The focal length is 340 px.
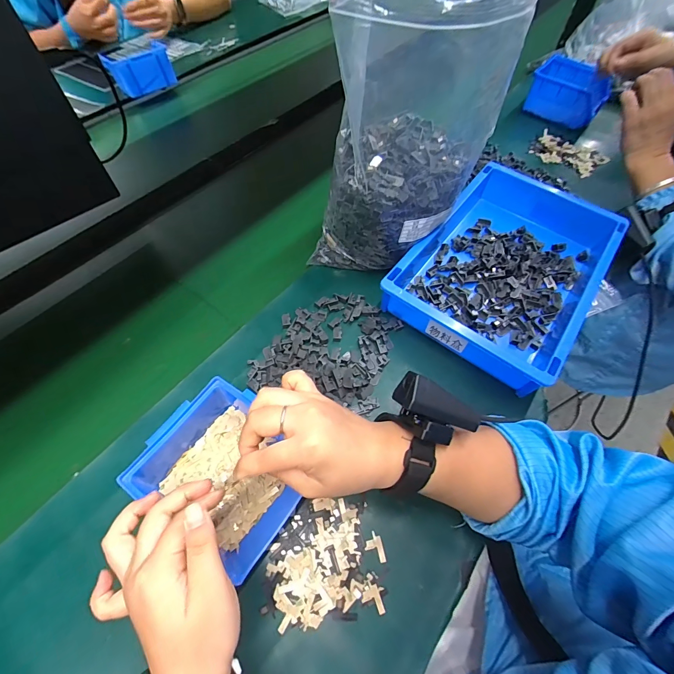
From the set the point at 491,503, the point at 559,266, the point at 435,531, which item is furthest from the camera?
the point at 559,266

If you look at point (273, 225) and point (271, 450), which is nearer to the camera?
point (271, 450)

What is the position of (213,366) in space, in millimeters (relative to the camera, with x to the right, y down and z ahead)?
(-148, 36, 408)

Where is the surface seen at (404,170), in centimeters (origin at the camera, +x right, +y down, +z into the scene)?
(7.7, -19.0, 39.0)

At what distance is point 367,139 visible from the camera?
0.405 meters

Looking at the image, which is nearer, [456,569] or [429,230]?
[456,569]

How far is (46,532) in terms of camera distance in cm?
32.2

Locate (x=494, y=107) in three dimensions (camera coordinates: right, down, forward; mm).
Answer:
(167, -243, 361)

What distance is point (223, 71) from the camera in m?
0.831

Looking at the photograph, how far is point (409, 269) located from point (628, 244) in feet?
1.066

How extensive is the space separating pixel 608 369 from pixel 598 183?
36.8cm

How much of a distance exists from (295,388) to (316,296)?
0.700 feet

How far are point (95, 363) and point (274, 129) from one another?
57.9 centimetres

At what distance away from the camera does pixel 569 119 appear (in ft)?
2.290

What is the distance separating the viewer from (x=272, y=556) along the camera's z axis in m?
0.318

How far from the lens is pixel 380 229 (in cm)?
40.1

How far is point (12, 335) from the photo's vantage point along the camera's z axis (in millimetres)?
455

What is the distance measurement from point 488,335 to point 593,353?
0.418 metres

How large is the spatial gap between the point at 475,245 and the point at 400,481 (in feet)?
1.230

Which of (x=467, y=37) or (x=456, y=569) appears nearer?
(x=456, y=569)

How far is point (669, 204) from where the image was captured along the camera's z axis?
476 mm

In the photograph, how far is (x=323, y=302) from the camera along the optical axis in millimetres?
463

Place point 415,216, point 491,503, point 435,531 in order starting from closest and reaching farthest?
1. point 491,503
2. point 435,531
3. point 415,216
